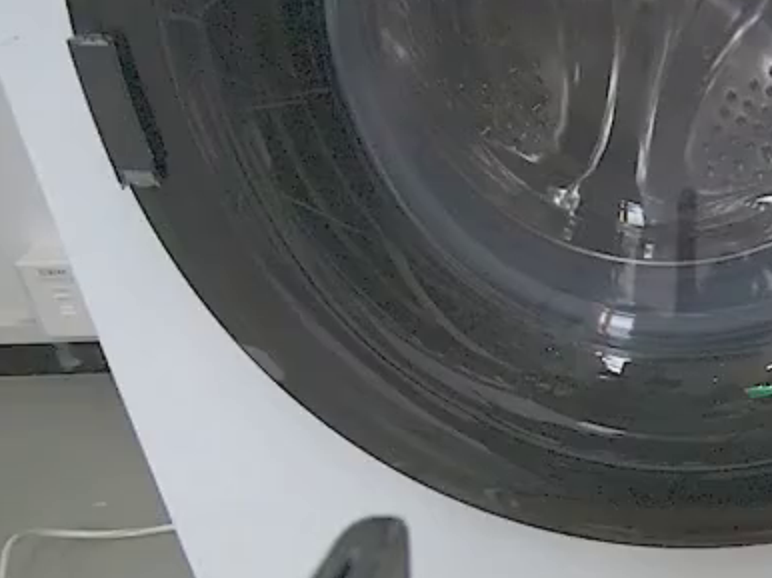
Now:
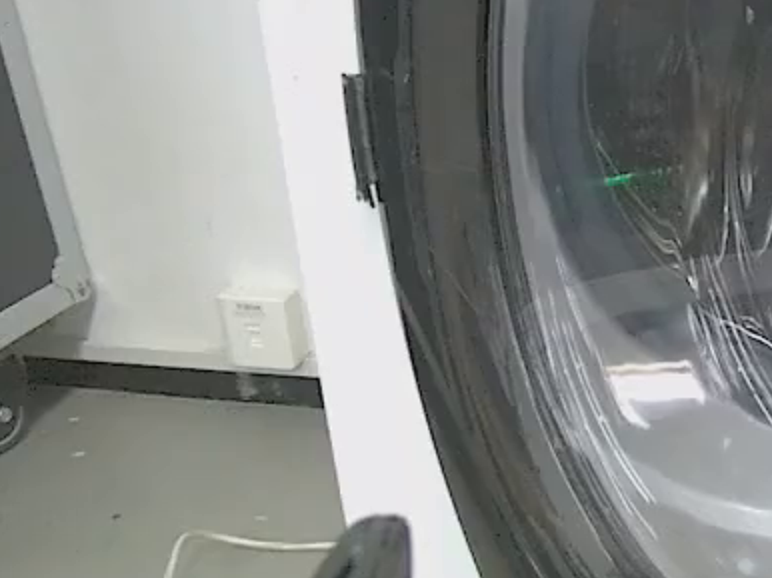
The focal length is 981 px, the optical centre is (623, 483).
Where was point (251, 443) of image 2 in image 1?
[79, 420]
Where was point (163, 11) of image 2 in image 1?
out of view
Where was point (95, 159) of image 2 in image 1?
out of view
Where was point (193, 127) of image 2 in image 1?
out of view
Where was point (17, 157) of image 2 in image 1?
out of view
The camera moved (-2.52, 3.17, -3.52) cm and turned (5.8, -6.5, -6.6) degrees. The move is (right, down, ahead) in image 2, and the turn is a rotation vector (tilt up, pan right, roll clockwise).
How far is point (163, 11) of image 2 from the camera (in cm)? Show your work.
In image 1: out of view, so can't triangulate
Depth by eye ~ 106.6 cm
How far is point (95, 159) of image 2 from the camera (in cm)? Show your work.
In image 1: out of view, so can't triangulate
Depth by eye ~ 117.5 cm
